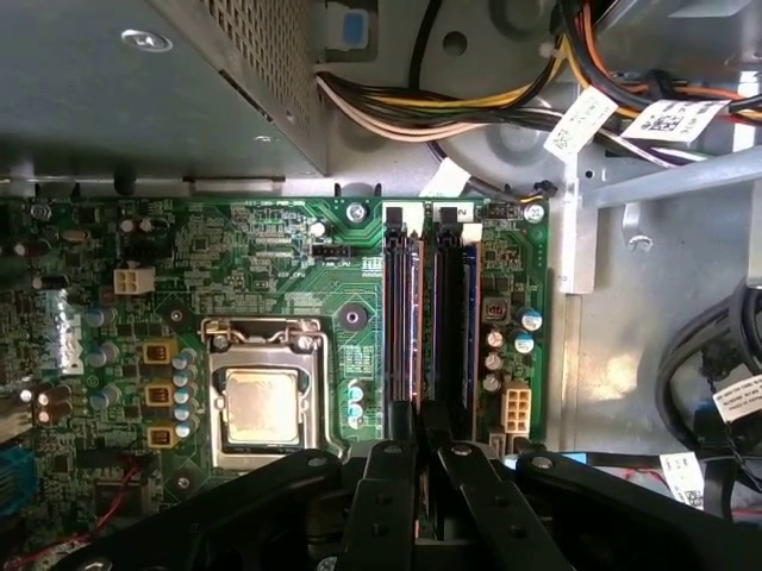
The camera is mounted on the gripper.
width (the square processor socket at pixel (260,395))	3.0 centimeters
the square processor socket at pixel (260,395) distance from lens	19.7 centimeters
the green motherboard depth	19.5 centimeters
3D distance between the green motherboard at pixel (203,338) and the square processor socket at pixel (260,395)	3.4 centimeters
